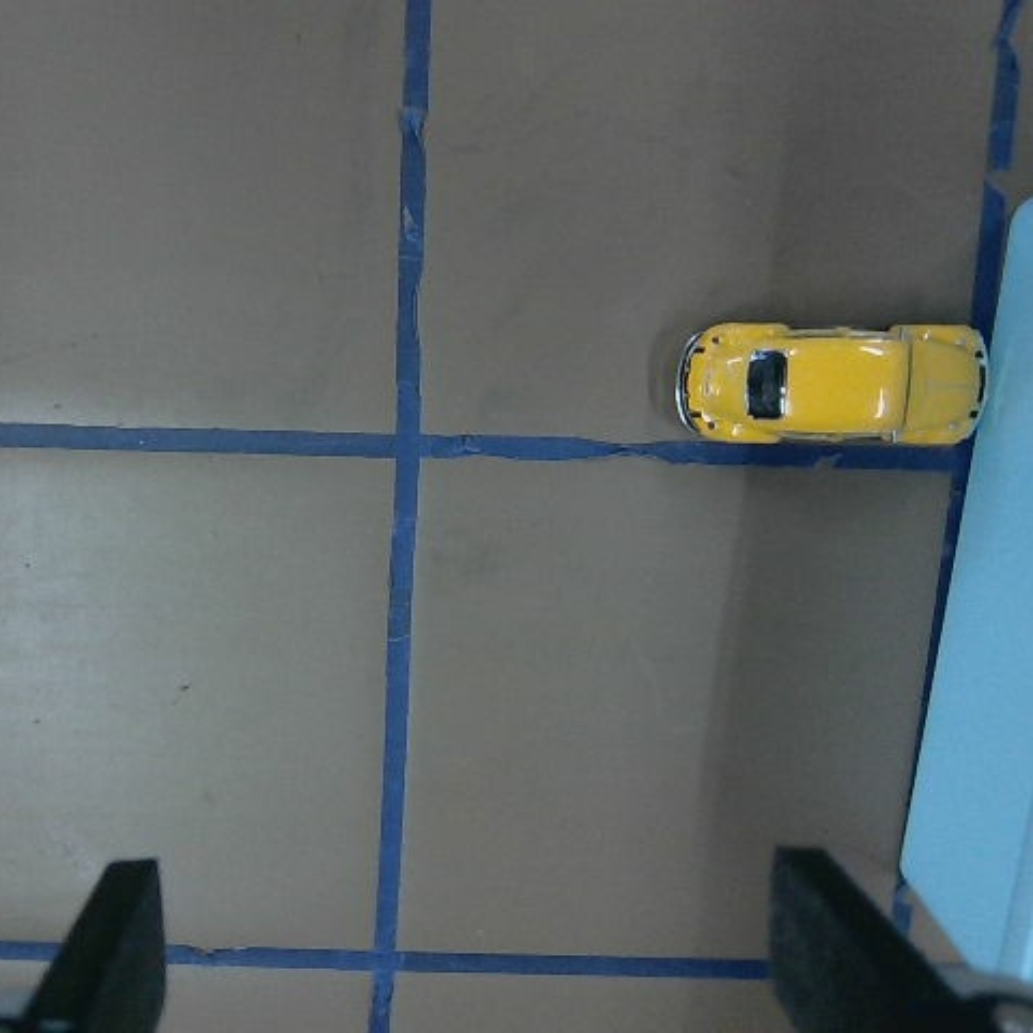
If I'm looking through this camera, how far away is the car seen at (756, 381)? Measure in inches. 15.3
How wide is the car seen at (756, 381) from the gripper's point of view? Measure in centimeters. 4.5
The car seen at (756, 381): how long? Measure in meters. 0.121
